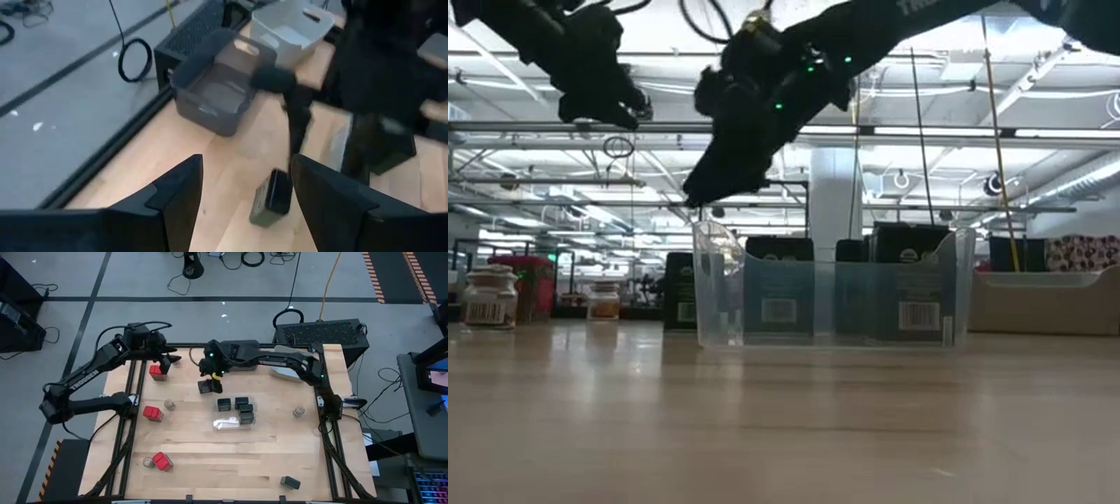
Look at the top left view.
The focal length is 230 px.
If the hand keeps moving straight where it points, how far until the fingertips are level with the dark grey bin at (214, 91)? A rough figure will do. 37 cm
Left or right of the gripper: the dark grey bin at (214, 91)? left
